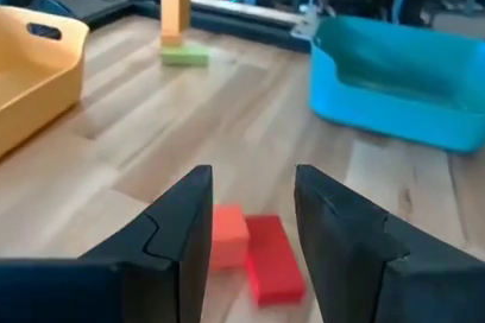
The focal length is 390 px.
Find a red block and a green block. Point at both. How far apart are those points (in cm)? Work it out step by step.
Red block: pixel (274, 273), depth ≈ 23.4 cm
Green block: pixel (187, 55), depth ≈ 51.3 cm
Offset across the image ≈ 19.4 cm
Depth offset = 51.3 − 23.4 = 27.9 cm
Total distance = √(offset across the image² + depth offset²) = √(19.4² + 27.9²) = 34.0 cm
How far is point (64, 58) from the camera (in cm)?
41.5
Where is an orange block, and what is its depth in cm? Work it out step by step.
Location: (228, 222)
Opposite edges: (227, 267), (232, 206)
Span in pixels = √((232 − 227)² + (267 − 206)²) = 61 px
Physical span ≈ 3.9 cm
Distance from the camera = focal length × physical span ÷ span in pixels = 390 × 3.9 ÷ 61 = 24.9 cm
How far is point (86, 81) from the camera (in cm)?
45.5
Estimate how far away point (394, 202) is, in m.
0.317
